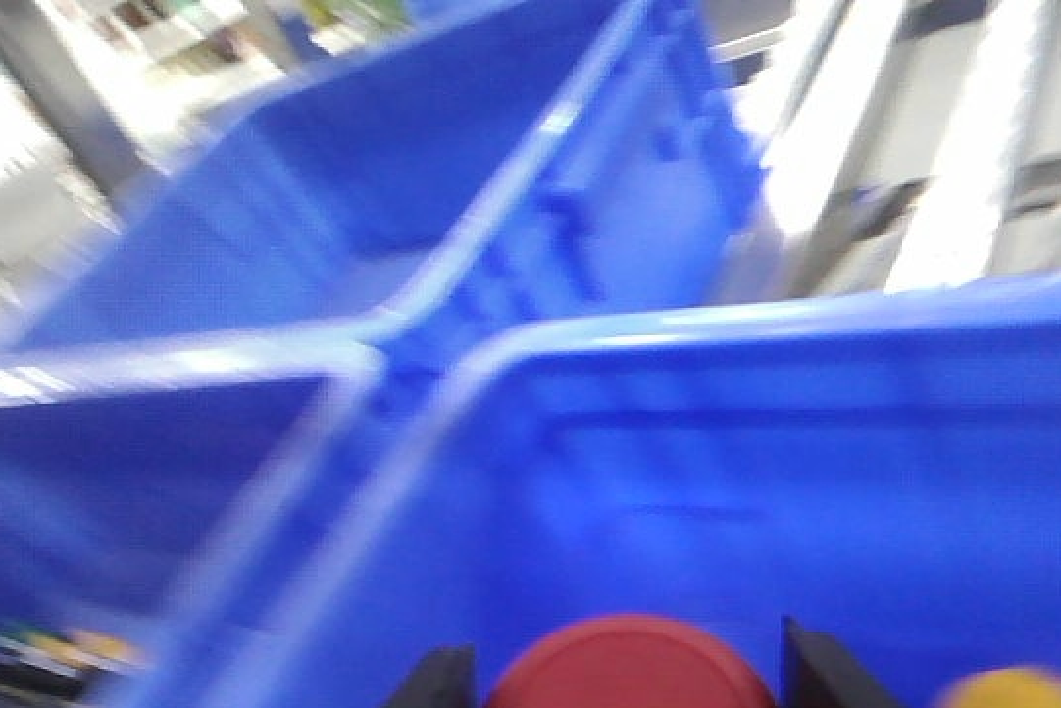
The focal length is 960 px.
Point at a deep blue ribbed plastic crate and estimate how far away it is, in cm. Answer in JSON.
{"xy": [534, 161], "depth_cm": 39.4}
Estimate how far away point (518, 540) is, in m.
0.313
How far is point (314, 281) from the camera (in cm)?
78.6
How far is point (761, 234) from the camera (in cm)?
55.3
